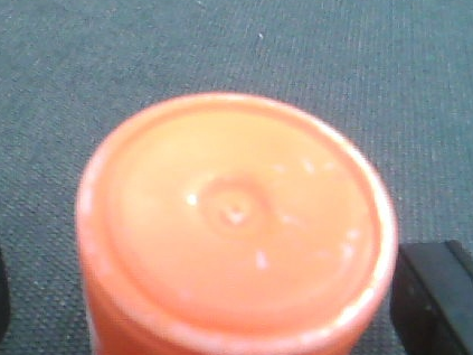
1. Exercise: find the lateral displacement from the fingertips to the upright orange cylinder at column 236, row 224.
0.4 cm right
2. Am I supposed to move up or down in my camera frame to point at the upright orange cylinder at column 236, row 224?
up
